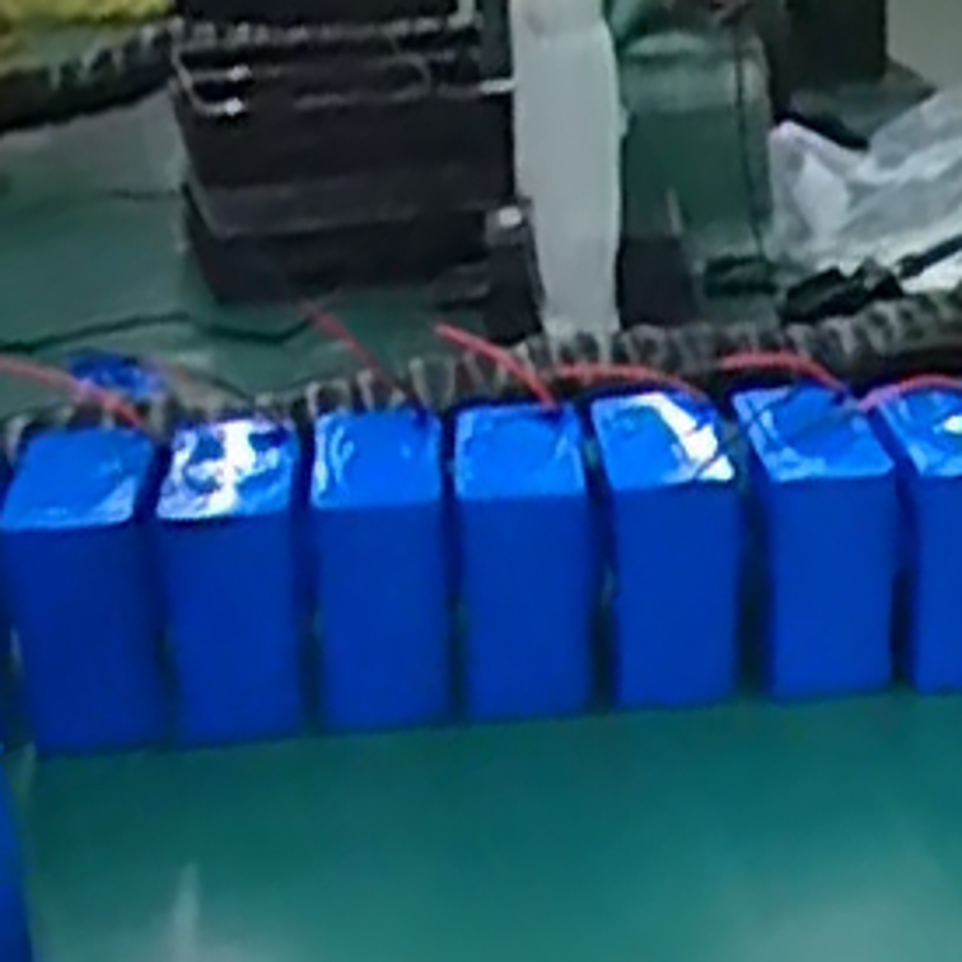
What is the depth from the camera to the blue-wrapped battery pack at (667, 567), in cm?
127.3
